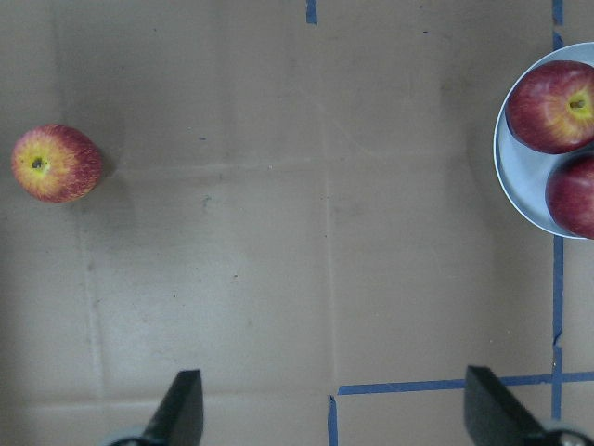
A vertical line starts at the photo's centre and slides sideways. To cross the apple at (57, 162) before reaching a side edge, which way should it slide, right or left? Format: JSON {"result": "left"}
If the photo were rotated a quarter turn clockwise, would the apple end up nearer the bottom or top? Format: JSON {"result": "top"}
